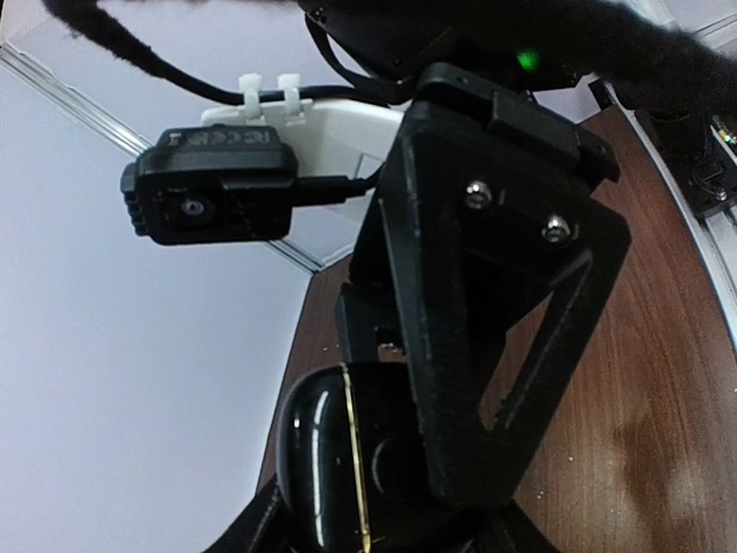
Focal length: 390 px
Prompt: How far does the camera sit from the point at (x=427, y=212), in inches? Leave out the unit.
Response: 2.9

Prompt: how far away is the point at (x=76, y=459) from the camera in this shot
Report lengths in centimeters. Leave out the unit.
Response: 44.0

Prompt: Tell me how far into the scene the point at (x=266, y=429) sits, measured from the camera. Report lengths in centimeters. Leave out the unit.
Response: 70.4

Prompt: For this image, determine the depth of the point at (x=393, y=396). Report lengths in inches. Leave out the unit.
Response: 3.1

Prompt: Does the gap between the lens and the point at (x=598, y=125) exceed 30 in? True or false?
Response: False

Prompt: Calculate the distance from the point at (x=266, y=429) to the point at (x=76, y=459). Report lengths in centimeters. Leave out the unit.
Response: 36.7

